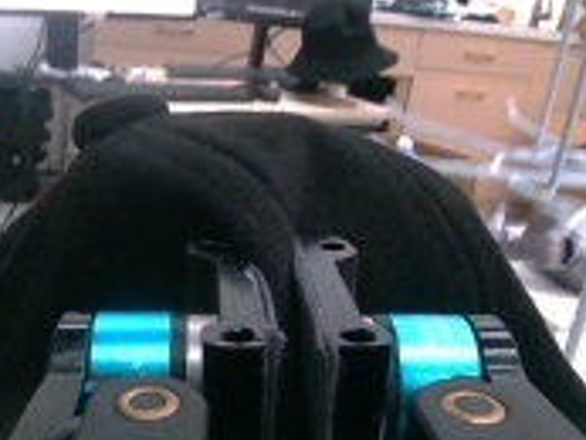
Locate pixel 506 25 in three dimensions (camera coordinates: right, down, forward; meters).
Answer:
(0.887, -0.822, 3.304)

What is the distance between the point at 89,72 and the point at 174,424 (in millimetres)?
1758

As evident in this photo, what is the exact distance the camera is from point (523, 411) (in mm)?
72

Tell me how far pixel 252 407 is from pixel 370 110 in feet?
5.91

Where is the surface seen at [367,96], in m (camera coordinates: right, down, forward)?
(0.197, -0.339, 2.097)

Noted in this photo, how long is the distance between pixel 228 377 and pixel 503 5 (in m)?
3.72

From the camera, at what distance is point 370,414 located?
0.08 meters

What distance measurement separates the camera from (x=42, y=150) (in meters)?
2.59

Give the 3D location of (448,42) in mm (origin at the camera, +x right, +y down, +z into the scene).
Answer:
(587, -684, 2982)

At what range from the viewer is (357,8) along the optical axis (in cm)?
178.8

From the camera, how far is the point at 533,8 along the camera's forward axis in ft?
11.76

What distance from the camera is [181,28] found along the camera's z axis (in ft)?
8.36

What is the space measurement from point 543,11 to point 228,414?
150.09 inches

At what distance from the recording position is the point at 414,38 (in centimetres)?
290.8

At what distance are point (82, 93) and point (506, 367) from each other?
4.927ft

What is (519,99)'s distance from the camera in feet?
10.49

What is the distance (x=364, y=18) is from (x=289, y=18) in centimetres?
26.2

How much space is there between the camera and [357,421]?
8.3cm
